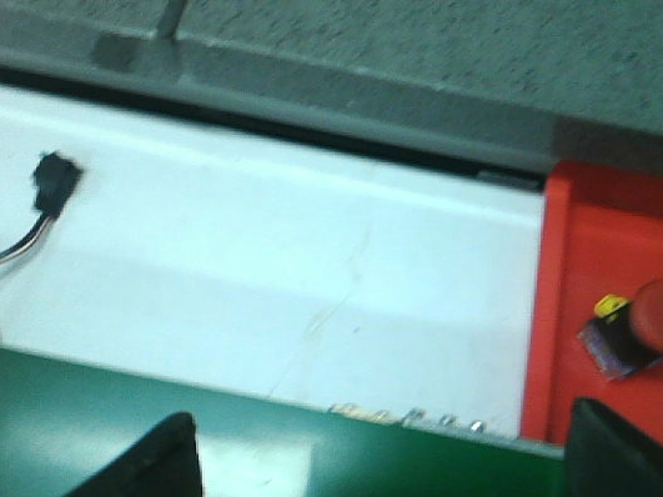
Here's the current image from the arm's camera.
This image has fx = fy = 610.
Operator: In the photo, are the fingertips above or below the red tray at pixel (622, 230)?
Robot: below
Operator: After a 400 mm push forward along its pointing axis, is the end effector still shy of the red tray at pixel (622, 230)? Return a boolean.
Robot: false
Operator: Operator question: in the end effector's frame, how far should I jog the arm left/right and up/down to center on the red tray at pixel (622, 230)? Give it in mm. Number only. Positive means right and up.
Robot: (148, -33)
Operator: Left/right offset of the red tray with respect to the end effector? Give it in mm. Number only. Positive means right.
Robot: 148
